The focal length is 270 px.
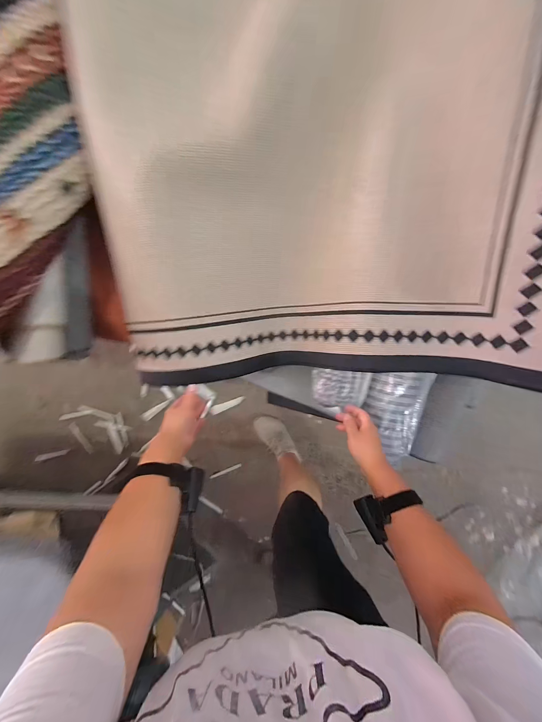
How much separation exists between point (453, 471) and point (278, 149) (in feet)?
4.220

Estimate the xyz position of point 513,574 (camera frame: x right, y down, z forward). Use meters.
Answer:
(1.025, 0.903, 1.131)

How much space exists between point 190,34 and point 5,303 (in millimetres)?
742

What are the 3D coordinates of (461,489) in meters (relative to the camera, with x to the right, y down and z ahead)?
(0.798, 0.541, 1.120)

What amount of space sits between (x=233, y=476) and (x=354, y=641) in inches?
38.26

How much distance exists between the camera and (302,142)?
507 mm

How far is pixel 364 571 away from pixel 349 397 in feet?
3.105

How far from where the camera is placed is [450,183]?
1.608ft

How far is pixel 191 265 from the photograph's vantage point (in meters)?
0.558

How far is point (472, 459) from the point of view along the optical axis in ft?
3.603

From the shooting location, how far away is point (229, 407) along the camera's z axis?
1.069 metres

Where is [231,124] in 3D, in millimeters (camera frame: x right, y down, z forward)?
(-73, -433, 488)

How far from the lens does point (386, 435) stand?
1.968 feet

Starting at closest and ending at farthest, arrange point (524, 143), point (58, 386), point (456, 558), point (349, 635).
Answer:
point (349, 635) → point (456, 558) → point (524, 143) → point (58, 386)

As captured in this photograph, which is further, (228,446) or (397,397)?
(228,446)

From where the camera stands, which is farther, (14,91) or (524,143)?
(14,91)

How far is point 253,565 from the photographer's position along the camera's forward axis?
112.7 cm

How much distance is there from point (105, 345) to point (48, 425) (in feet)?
1.326

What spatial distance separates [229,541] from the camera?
113.9 centimetres

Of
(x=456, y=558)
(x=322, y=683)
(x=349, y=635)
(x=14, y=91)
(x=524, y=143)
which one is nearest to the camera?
(x=322, y=683)

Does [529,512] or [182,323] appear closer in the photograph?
[182,323]

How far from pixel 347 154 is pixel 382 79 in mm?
143

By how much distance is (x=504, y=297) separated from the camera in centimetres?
49.1
